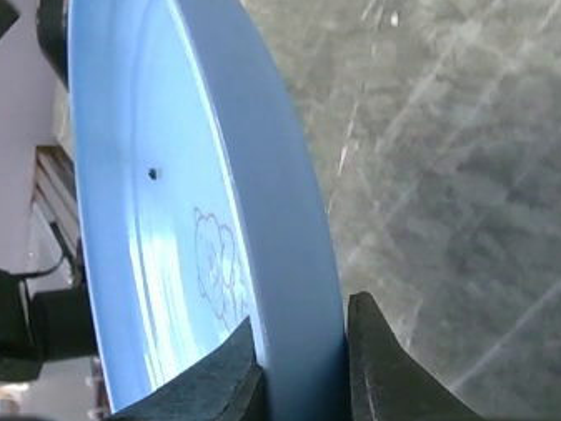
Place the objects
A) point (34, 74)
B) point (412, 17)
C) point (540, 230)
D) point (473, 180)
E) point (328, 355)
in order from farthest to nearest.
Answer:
point (34, 74), point (412, 17), point (473, 180), point (540, 230), point (328, 355)

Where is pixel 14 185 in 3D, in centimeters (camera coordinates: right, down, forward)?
(-31.8, -3.0, 81.6)

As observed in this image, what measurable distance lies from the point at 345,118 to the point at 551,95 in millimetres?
118

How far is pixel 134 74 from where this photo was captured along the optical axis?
23.2 cm

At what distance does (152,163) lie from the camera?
0.806 ft

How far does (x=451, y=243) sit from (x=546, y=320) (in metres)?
0.05

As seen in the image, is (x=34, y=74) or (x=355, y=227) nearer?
(x=355, y=227)

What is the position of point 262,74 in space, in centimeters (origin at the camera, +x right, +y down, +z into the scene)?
(-0.3, -2.4, 11.5)

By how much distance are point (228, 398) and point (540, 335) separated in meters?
0.18

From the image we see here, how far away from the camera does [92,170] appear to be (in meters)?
0.27

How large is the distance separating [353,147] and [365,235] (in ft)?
0.14

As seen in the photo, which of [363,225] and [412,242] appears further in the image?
[363,225]

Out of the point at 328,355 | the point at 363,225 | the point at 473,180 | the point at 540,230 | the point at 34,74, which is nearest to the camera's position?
the point at 328,355

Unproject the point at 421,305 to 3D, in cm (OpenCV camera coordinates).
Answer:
(6.3, 4.2, 28.4)

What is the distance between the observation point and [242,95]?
109mm

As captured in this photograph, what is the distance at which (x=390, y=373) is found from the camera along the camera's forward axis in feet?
0.30

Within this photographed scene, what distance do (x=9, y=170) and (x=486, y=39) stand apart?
0.69m

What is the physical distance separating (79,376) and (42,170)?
0.821 feet

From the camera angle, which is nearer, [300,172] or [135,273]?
[300,172]

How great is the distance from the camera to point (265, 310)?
99 millimetres

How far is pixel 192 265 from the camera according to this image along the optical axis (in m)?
0.23

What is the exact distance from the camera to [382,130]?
0.30m

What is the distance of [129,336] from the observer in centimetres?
26.7
